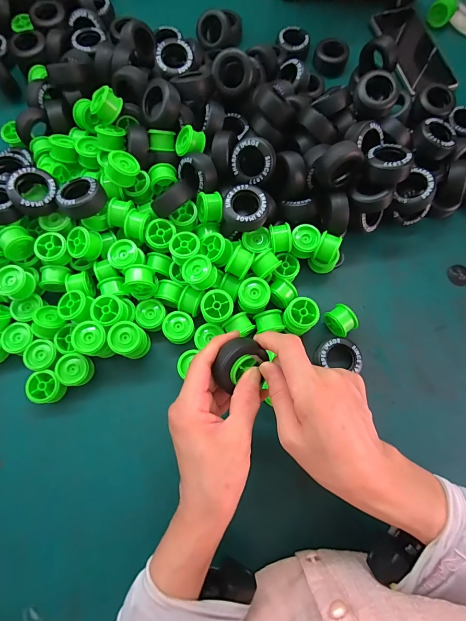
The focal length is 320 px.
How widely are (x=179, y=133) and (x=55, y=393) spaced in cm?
32.0

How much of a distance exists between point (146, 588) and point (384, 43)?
0.633 meters

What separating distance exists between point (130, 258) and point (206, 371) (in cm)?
16.6

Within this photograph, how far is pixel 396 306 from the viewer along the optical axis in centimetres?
39.6

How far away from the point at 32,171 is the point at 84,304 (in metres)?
0.153

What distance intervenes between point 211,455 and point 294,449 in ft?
0.205

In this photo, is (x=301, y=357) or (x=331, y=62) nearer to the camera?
(x=301, y=357)

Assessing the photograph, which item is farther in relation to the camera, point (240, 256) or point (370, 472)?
point (240, 256)

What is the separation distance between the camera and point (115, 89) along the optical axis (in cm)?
39.5

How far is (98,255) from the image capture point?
1.215 ft

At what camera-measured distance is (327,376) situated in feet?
0.796

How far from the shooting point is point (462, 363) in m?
0.384

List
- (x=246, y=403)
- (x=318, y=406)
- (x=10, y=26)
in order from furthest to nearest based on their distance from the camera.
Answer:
(x=10, y=26) → (x=246, y=403) → (x=318, y=406)

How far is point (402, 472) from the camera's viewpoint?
0.248m

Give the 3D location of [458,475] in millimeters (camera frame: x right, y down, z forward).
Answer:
(248, 181, 357)

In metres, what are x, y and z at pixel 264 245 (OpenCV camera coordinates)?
(0.035, -0.073, 0.365)

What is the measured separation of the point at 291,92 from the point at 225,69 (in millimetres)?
89

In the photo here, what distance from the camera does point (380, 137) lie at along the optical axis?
1.237ft

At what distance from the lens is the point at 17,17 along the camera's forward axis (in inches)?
18.17

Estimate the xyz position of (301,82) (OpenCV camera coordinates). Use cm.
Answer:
(9.1, -30.3, 43.2)

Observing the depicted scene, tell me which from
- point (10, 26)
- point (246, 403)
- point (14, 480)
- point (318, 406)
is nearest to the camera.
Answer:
point (318, 406)

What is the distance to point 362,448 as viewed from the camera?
23.9 centimetres

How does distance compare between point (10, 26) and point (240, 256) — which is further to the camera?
point (10, 26)
